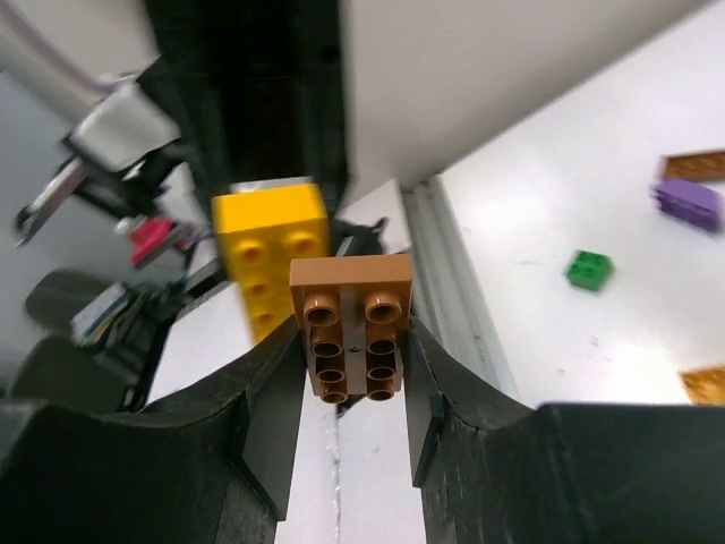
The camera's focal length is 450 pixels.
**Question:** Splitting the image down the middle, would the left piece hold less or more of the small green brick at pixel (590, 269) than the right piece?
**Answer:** less

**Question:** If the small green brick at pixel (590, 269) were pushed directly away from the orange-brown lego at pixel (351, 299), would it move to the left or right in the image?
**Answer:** right

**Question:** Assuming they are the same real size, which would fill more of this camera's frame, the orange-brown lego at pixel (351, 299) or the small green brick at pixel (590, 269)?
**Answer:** the orange-brown lego

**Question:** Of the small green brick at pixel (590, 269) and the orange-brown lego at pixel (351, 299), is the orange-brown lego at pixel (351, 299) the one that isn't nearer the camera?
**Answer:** no

